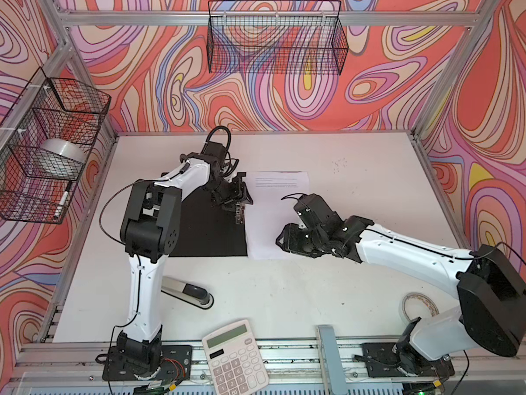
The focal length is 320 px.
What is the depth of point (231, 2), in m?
0.917
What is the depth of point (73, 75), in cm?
102.6
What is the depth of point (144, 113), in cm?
120.2
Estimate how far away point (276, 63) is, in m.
1.070
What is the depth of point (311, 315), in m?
0.822
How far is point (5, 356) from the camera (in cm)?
71.7
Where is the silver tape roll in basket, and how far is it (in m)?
(64, 148), 0.758 m
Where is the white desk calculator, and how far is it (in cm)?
(232, 356), 73.7 cm
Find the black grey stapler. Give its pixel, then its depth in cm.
(196, 295), 79.7 cm
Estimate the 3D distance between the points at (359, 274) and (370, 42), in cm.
70.7
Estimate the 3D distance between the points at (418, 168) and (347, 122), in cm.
30.6
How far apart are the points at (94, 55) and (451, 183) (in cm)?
124.5
